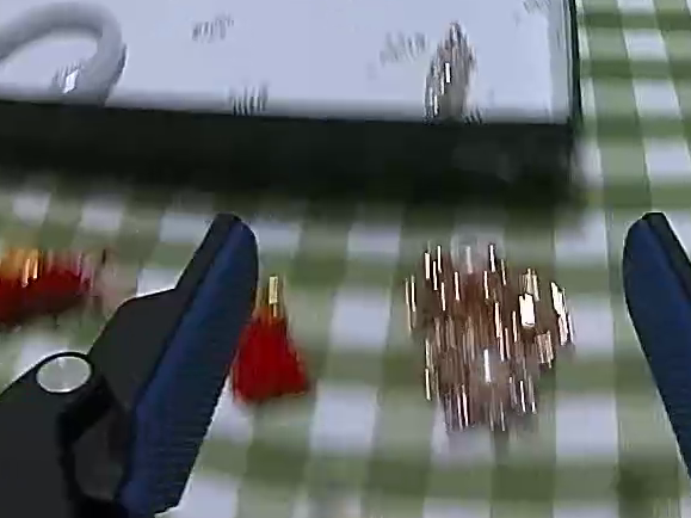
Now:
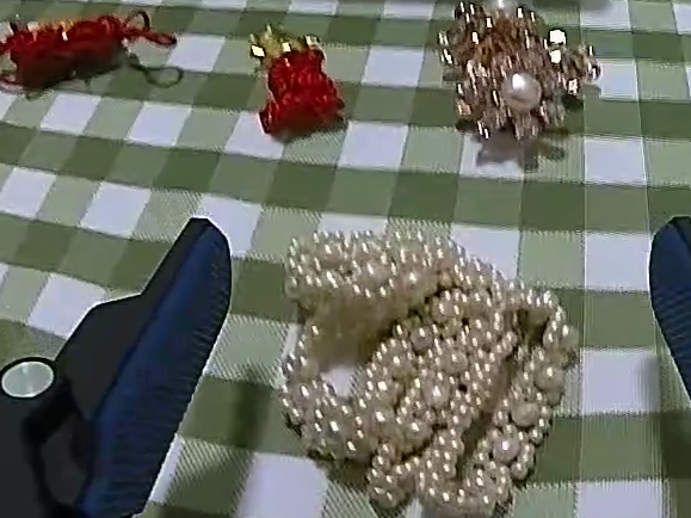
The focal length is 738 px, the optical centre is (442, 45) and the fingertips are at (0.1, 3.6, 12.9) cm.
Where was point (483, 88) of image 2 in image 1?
[452, 368]
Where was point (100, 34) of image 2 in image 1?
[62, 277]
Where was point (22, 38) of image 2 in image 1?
out of view
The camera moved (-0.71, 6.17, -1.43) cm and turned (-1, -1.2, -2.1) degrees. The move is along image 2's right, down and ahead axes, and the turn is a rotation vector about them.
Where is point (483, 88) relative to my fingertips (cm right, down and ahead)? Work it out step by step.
Same point in image 1: (452, 368)
Lens distortion: too large to triangulate
Estimated depth: about 18.0 cm
Right of the camera = (x - centre x) * depth / focal length = (483 - 442) * 18.0 / 738 = 1.0 cm
Down from the camera = (y - centre y) * depth / focal length = (88 - 45) * 18.0 / 738 = 1.0 cm
From the fingertips = (right, down, depth) - fingertips = (1.0, 1.0, 18.0) - (0.1, 3.6, 12.9) = (0.9, -2.6, 5.1) cm
Between the fingers? no
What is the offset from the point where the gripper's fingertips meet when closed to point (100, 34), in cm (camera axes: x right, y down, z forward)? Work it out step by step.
Same point in image 1: (62, 277)
Lens distortion: too large to triangulate
Estimated depth: about 19.6 cm
Right of the camera: about -9.8 cm
Down from the camera: about -0.3 cm
From the fingertips = (right, down, depth) - fingertips = (-9.8, -0.3, 19.6) - (0.1, 3.6, 12.9) = (-9.9, -3.9, 6.7) cm
Between the fingers? no
